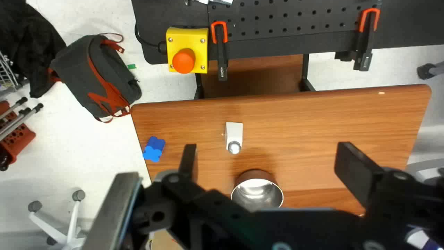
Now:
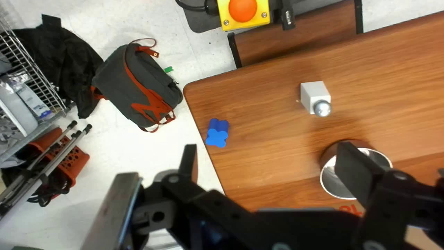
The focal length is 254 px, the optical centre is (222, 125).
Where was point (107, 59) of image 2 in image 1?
[70, 45]
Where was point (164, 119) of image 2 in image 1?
[120, 112]
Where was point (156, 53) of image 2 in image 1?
[121, 49]
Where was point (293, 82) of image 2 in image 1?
[221, 120]
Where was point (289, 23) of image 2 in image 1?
[222, 76]
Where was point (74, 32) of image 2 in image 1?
[39, 10]
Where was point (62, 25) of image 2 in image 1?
[27, 1]
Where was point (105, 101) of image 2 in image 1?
[62, 84]
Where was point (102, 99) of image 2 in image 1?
[58, 82]
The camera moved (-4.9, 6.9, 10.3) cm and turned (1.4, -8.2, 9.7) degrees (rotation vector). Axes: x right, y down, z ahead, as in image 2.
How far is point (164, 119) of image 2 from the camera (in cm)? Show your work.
In image 1: (120, 112)
Lens distortion: small
With the camera's turn undone = (120, 112) rotated by (-1.4, 8.2, -9.7) degrees = (160, 132)
Parallax in y = 132 - 119 = 13 px
Pixels from centre = 132 - 125 = 7 px
Depth = (focal length · move down - pixels from centre · move ahead) / parallax = (254 · 6.9 - 7 · 10.3) / 13 = (1752.6 - 72.1) / 13 = 1680.5 / 13 = 129.3 cm
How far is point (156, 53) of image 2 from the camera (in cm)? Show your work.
In image 1: (121, 49)
Lens distortion: small
With the camera's turn undone = (121, 49) rotated by (-1.4, 8.2, -9.7) degrees = (151, 73)
Parallax in y = 73 - 53 = 20 px
Pixels from centre = 73 - 125 = -52 px
Depth = (focal length · move down - pixels from centre · move ahead) / parallax = (254 · 6.9 - (-52) · 10.3) / 20 = (1752.6 - (-535.6)) / 20 = 2288.2 / 20 = 114.4 cm
